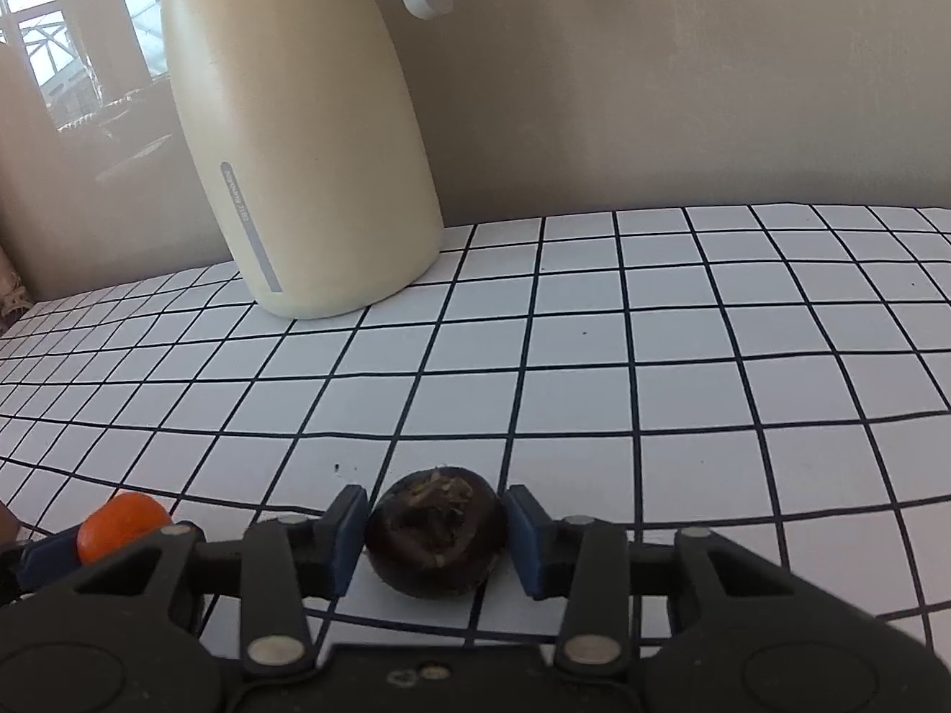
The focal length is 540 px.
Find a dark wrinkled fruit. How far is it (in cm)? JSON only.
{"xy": [435, 533], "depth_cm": 12.5}
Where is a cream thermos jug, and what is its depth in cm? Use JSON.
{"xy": [291, 94], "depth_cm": 23.4}
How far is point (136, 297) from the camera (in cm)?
43.8
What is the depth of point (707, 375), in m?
0.201
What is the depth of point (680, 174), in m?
0.330
